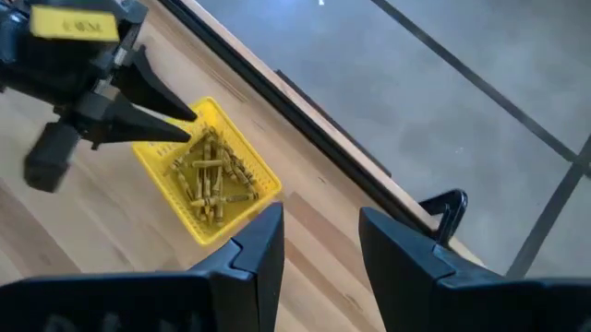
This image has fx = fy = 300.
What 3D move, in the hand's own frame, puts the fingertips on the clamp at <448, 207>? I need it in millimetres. 193 to the right, then 144 down, then 273 forward
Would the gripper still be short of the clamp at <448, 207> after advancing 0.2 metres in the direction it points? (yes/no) yes
